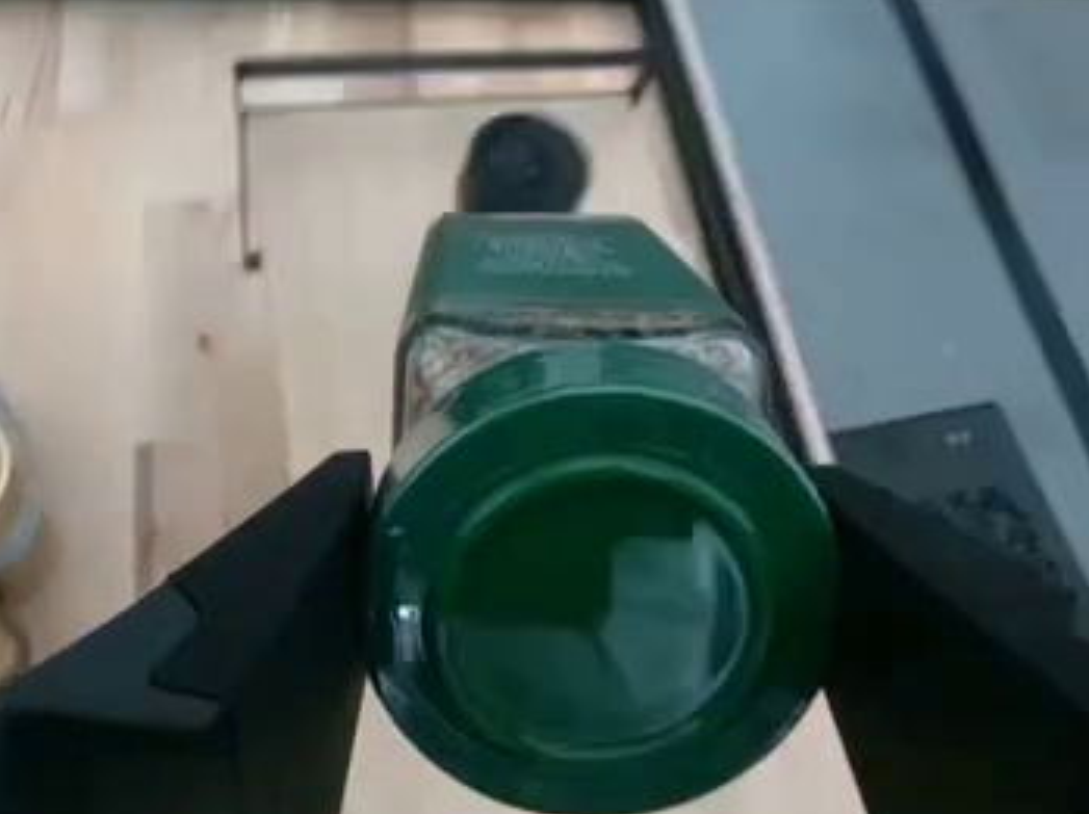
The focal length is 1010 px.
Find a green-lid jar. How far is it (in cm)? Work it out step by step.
Pixel: (600, 591)
Endpoints: (379, 516), (825, 516)
Apparent span = 825 - 379 = 446 px
Physical span: about 4.0 cm
Depth = focal length * physical span / apparent span = 1010 * 4.0 / 446 = 9.1 cm
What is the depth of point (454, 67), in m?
0.710
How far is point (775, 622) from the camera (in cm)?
9.2
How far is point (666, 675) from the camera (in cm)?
9.3
